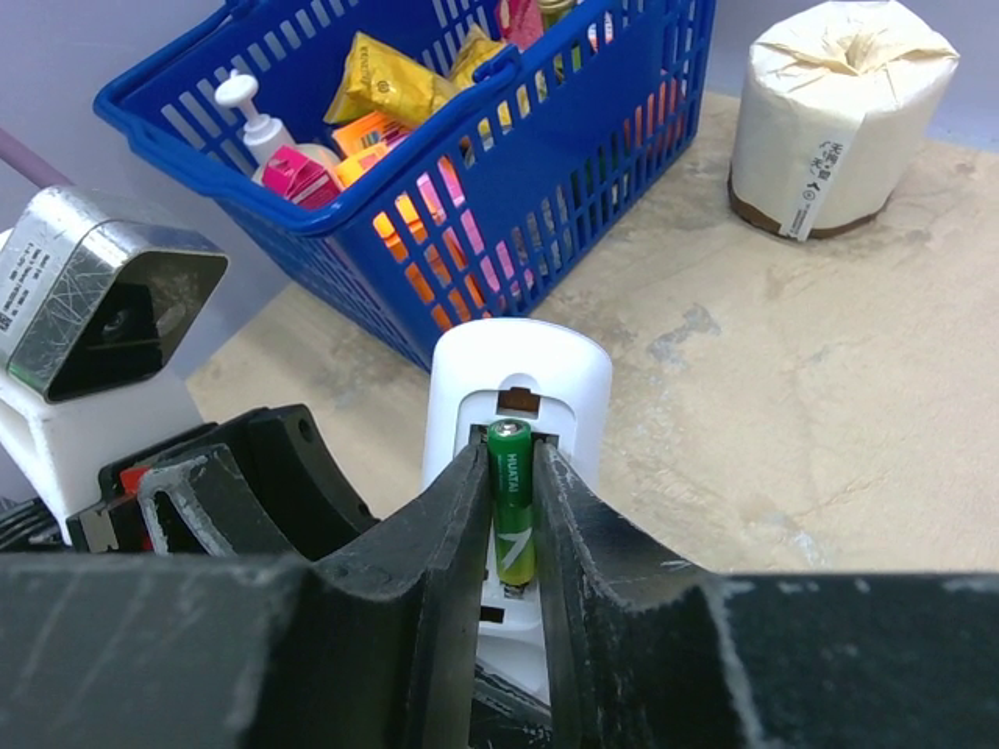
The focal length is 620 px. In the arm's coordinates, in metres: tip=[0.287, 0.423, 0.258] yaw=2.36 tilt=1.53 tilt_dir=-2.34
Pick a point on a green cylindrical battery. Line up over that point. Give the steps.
Green cylindrical battery: at (511, 523)
Going straight down, the gripper lands at: (506, 457)
Gap right in the picture ≈ 0.000 m
Gap up in the picture ≈ -0.014 m
Picture right, in the arm's axes = (cos(yaw), sin(yaw)) = (cos(2.36), sin(2.36)) = (-0.710, 0.704)
Picture up, in the arm's axes = (-sin(yaw), cos(yaw)) = (-0.704, -0.710)
Move = gap right × picture right + gap up × picture up = 0.000 × (-0.710, 0.704) + (-0.014) × (-0.704, -0.710) = (0.010, 0.010) m
Target = tip + move = (0.287, 0.423) + (0.010, 0.010) = (0.297, 0.433) m
Distance to move = √(0.010² + 0.010²) = 0.014 m
Lined up before the move (within 0.02 m)? 0.014 < 0.02, so yes
